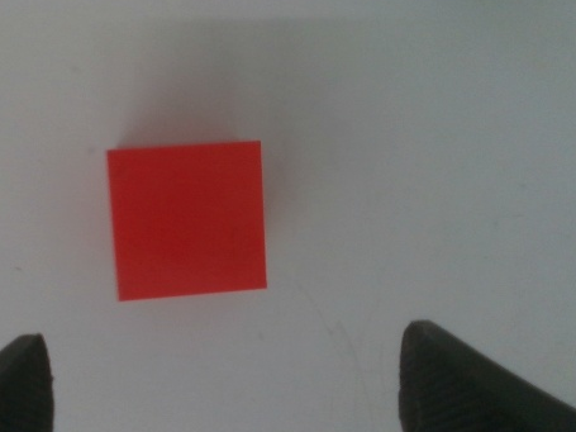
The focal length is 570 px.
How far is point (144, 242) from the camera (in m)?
0.180
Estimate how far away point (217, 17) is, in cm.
22.8
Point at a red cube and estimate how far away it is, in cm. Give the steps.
Pixel: (186, 218)
Edges: (112, 225), (263, 215)
Size in the image = √((263 − 112)² + (225 − 215)²) = 151 px
Actual size ≈ 4.8 cm
Depth = focal length × actual size ÷ size in the image = 570 × 4.8 ÷ 151 = 18.1 cm
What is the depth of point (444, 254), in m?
0.247
